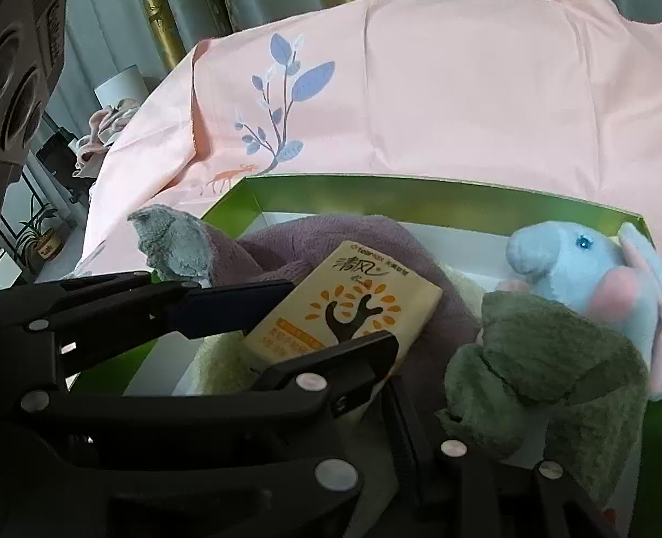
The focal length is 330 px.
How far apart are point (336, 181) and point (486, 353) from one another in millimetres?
141

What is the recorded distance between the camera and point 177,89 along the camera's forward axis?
0.433 meters

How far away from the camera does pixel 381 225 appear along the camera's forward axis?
0.168m

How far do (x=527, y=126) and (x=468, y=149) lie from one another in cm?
6.8

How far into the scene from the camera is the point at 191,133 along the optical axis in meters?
0.438

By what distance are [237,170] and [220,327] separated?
12.66 inches

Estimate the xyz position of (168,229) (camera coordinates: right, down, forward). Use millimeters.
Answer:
(-80, -21, 151)

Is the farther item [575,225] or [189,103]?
[189,103]

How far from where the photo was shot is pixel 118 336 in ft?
0.299

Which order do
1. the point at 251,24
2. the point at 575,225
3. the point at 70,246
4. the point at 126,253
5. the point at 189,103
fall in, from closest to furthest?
the point at 575,225 → the point at 126,253 → the point at 189,103 → the point at 251,24 → the point at 70,246

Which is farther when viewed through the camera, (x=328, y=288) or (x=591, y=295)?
(x=328, y=288)

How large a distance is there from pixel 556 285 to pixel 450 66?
271 millimetres

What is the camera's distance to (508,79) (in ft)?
0.849

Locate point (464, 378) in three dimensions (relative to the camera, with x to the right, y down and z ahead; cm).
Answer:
(4.5, 3.6, 10.0)

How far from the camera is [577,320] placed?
7.7 cm

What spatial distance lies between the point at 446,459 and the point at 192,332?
0.093m

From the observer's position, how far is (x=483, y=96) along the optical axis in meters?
0.276

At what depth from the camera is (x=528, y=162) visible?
0.889ft

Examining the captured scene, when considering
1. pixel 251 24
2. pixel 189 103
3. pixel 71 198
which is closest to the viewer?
pixel 189 103

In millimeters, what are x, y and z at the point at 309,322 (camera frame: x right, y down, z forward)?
(-8, 20, 121)

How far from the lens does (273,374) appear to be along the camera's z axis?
0.072 m

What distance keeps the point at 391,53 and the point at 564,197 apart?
260 mm

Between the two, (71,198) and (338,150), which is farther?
(71,198)
